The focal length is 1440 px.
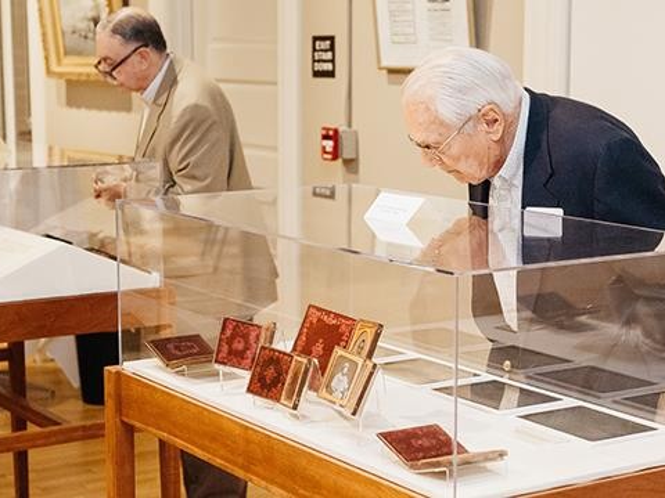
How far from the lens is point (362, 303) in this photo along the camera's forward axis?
2531 millimetres

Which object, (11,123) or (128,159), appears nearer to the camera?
(128,159)

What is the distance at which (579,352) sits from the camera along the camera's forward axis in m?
2.35

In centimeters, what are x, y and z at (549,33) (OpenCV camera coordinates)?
(70, -70, 465)

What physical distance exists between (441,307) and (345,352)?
1.15ft

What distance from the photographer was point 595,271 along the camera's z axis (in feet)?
7.44

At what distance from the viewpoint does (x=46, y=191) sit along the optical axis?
14.4 ft

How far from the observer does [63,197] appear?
4395 mm

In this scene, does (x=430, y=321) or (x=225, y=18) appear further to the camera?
(x=225, y=18)

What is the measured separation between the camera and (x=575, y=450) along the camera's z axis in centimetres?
229

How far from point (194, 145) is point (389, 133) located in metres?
1.08

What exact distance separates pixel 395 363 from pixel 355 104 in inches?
132

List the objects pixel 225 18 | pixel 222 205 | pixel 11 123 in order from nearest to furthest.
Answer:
pixel 222 205
pixel 225 18
pixel 11 123

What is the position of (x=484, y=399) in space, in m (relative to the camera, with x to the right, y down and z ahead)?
(0.24, 0.24, 2.28)

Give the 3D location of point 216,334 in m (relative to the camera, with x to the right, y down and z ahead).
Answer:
(-0.23, 0.17, 2.92)

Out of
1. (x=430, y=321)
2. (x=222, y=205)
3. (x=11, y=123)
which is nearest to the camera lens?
(x=430, y=321)

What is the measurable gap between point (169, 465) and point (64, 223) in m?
0.90

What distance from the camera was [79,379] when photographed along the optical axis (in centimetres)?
695

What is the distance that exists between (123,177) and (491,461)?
2.56m

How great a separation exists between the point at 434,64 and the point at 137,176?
6.54 feet

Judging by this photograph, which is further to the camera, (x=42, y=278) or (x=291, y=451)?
(x=42, y=278)

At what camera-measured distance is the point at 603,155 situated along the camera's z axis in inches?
112

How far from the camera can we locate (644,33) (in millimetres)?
4339
